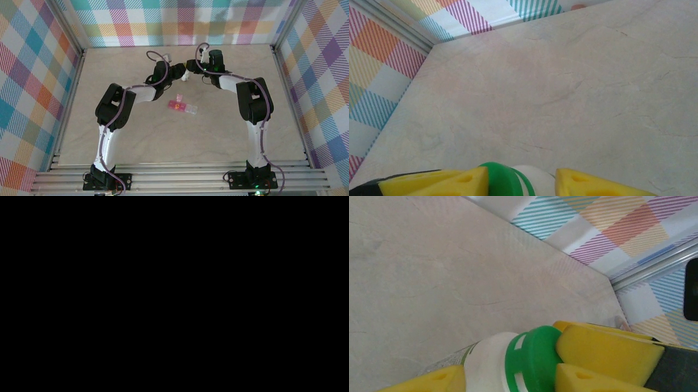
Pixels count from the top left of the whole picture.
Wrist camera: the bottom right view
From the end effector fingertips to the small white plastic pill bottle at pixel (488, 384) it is 14 mm.
